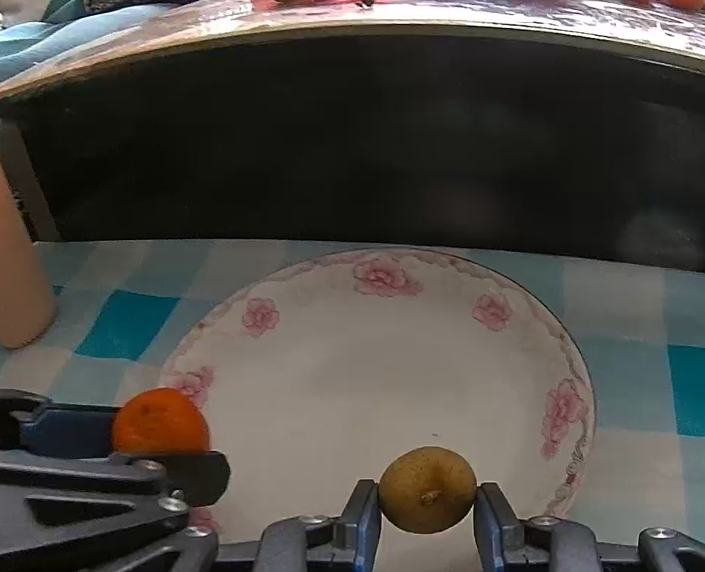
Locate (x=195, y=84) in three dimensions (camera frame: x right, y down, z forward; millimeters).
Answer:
(-89, -114, 276)

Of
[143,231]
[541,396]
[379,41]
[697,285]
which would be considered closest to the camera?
[541,396]

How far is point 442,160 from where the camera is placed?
0.272 metres

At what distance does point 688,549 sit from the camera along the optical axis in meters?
0.068

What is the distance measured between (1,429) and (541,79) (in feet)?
0.845

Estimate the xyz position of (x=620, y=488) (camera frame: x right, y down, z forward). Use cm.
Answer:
(10.8, 8.0, 18.4)

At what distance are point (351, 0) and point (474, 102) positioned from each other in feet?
0.478

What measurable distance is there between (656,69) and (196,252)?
0.958ft

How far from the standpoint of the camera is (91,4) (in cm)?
59.1

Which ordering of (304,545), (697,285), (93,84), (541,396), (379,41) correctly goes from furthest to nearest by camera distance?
1. (93,84)
2. (697,285)
3. (379,41)
4. (541,396)
5. (304,545)

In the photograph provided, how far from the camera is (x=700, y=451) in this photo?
0.187 meters

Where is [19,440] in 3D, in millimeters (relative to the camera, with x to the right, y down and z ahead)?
(-112, 45, 147)

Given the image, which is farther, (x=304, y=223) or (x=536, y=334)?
(x=304, y=223)

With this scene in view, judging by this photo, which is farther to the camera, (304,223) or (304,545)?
(304,223)

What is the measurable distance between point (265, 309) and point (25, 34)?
0.661m

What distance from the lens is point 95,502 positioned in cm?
9.6

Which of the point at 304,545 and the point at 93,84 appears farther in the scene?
the point at 93,84

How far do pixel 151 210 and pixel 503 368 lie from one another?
262mm

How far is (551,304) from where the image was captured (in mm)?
265

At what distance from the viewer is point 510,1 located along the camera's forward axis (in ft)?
0.963

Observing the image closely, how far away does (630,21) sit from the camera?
251 millimetres

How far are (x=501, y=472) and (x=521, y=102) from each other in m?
0.169

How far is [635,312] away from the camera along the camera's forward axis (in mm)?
254
